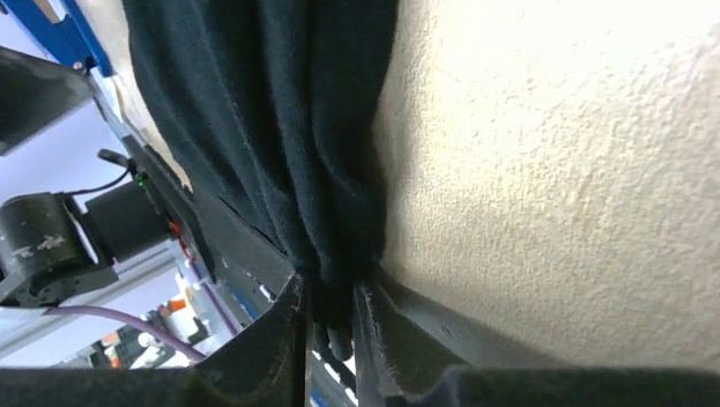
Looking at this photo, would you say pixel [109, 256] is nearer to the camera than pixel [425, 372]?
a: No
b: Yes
a
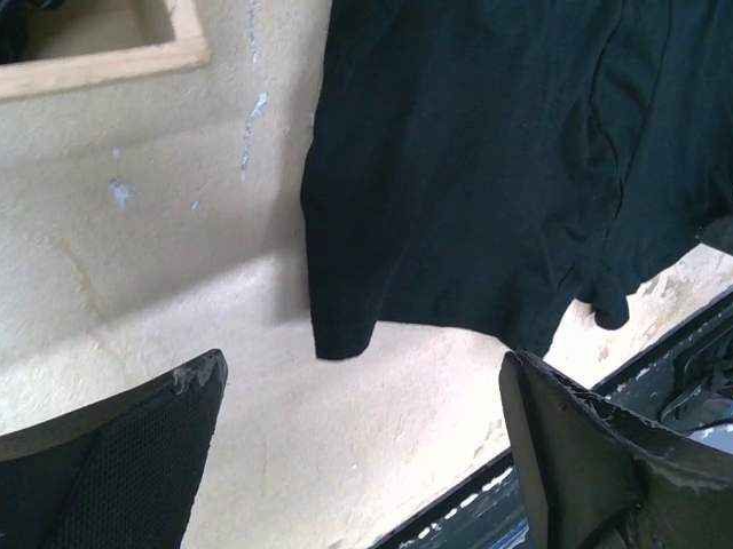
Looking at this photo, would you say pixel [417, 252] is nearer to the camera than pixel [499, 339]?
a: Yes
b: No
a
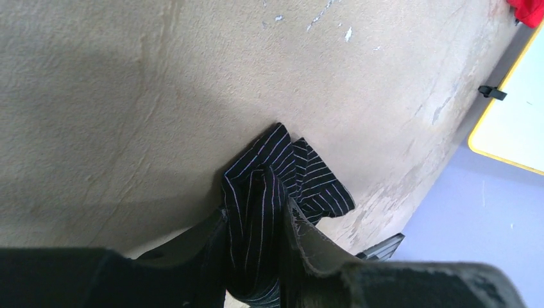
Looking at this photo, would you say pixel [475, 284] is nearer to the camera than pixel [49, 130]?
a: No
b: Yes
b
